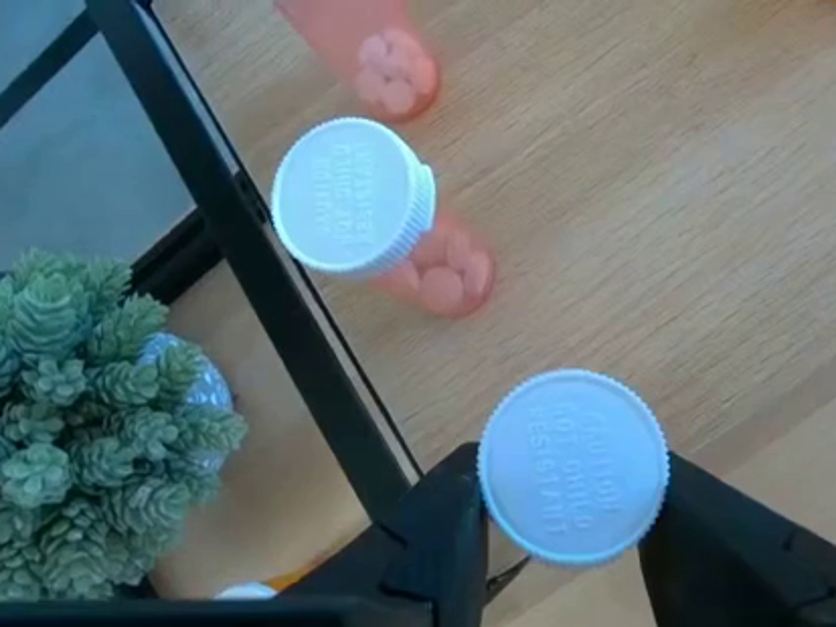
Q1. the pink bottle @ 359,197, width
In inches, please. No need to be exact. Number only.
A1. 1

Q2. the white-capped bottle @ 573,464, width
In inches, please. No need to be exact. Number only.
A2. 1

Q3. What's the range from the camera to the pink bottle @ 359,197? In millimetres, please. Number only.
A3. 111

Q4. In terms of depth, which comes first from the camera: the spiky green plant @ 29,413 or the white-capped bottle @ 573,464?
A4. white-capped bottle

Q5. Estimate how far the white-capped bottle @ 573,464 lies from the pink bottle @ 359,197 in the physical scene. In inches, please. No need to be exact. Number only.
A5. 2

